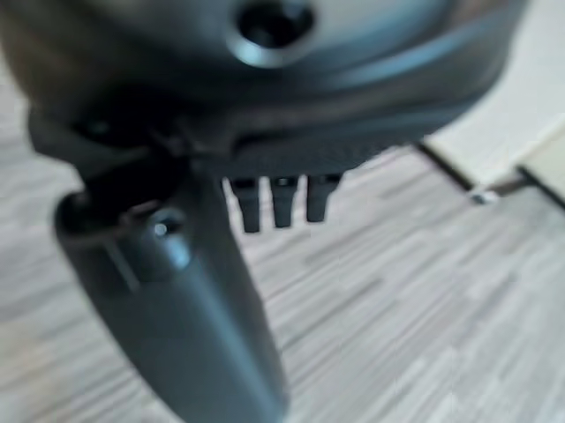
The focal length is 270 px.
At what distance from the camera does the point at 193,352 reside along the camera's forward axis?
0.228ft

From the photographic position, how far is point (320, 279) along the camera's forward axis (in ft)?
2.36

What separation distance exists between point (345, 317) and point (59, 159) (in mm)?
705

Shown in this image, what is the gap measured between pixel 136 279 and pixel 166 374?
3.2cm

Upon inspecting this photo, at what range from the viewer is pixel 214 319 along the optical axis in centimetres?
6.9

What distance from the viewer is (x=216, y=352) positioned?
2.84 inches

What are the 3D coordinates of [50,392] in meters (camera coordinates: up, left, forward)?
(-0.290, 0.389, 0.443)

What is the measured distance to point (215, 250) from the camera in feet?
0.22

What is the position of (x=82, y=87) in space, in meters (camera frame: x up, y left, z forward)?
(0.027, 0.040, 0.053)

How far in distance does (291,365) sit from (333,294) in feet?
0.68

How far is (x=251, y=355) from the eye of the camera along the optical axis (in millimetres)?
81

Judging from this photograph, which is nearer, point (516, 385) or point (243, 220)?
point (243, 220)

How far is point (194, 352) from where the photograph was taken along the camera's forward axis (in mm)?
69

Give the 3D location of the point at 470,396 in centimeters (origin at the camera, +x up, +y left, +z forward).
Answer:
(-43.8, -46.9, 66.2)

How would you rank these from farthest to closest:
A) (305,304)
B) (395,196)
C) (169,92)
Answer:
1. (395,196)
2. (305,304)
3. (169,92)

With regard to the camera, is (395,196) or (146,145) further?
(395,196)

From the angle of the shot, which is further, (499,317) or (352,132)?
(499,317)

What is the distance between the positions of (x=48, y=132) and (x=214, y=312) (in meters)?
0.06

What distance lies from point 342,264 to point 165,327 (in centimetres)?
73.1

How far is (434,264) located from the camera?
0.85 metres

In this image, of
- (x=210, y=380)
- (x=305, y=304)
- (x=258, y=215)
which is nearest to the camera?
(x=210, y=380)

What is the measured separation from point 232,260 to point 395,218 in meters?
0.92

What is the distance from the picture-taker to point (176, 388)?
0.244ft
